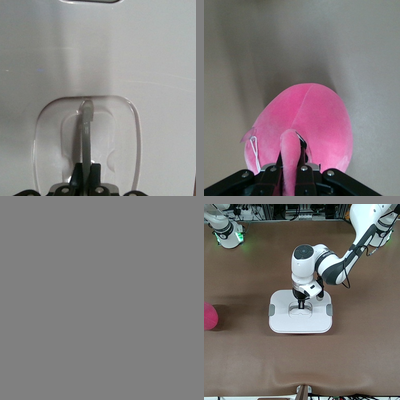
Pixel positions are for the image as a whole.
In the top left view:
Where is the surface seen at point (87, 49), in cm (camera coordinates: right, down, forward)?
(-0.9, -3.9, 16.3)

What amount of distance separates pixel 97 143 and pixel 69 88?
5.6 centimetres

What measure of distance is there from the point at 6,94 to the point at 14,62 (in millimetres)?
26

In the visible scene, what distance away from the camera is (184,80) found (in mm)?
188

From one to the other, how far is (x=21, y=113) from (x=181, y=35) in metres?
0.151

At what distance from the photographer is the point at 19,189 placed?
17.4 centimetres

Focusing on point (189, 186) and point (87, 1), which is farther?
point (189, 186)

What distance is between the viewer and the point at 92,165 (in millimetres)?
152

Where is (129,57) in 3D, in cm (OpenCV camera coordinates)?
(2.7, -3.4, 17.2)

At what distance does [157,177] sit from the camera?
0.667ft

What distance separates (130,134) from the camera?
0.617ft

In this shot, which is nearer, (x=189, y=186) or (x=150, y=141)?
(x=150, y=141)

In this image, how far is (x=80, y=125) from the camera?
6.87 inches

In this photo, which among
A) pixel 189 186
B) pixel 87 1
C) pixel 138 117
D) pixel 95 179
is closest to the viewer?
pixel 95 179

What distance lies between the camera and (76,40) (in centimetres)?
15.9

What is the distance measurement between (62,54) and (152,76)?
8.0 cm

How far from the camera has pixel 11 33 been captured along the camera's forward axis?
0.149 m
